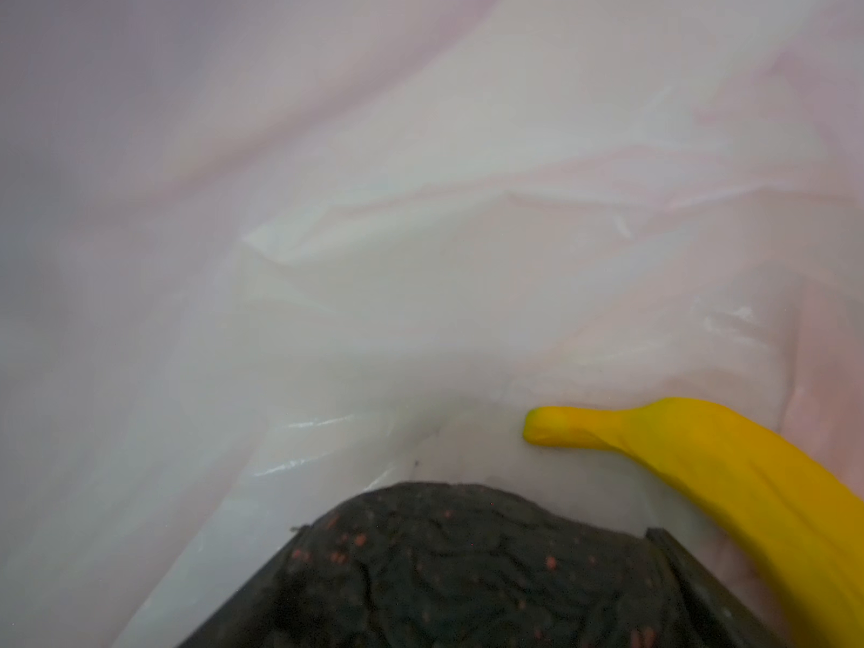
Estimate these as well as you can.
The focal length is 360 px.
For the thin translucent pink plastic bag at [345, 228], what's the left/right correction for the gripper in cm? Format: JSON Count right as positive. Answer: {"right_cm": -6.4}
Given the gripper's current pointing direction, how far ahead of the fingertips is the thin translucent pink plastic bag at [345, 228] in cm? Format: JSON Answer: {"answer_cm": 12.2}
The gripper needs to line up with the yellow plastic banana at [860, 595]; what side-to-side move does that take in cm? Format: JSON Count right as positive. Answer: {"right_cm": 8.3}
